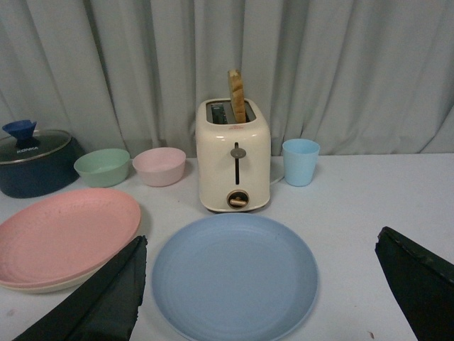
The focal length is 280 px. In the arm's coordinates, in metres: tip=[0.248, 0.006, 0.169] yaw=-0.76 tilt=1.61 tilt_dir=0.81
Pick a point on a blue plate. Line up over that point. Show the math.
Blue plate: at (235, 275)
Where the gripper would land: below the image
Error right in the image ≈ -0.005 m
Error up in the image ≈ 0.206 m
Image right, in the arm's axes = (cos(yaw), sin(yaw)) = (cos(-0.76), sin(-0.76)) = (0.725, -0.689)
Image up, in the arm's axes = (-sin(yaw), cos(yaw)) = (0.689, 0.725)
Move = error right * image right + error up * image up = -0.005 * (0.725, -0.689) + 0.206 * (0.689, 0.725) = (0.138, 0.153) m
Target = tip + move = (0.248, 0.006) + (0.138, 0.153) = (0.386, 0.159) m
Length of the move = sqrt(0.138^2 + 0.153^2) = 0.206 m
Lined up to begin with (within 0.02 m)? 0.206 >= 0.02, so no
